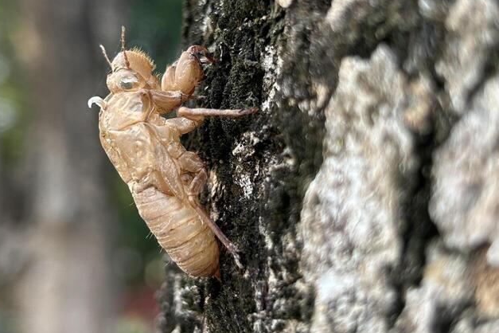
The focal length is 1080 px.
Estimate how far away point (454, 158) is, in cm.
8.3
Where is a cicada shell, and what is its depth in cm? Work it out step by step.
Pixel: (163, 151)
Edges: (122, 34), (194, 276)
Apparent span = √((194 - 122)² + (276 - 34)²) = 252 px
Actual span ≈ 2.9 cm
Depth = focal length × actual span / apparent span = 1080 × 2.9 / 252 = 12.4 cm
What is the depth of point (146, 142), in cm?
12.9
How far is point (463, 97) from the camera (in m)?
0.08
